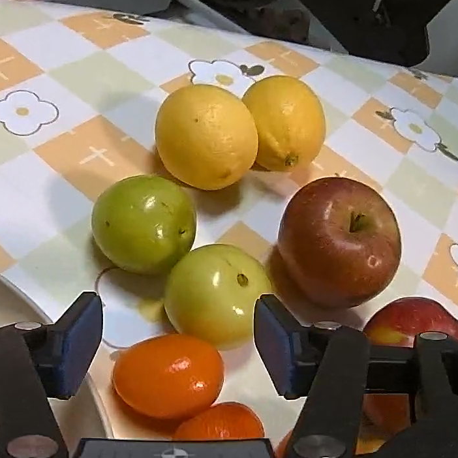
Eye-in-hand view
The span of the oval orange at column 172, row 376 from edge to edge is 4.4cm.
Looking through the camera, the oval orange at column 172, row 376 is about 17.6cm away.
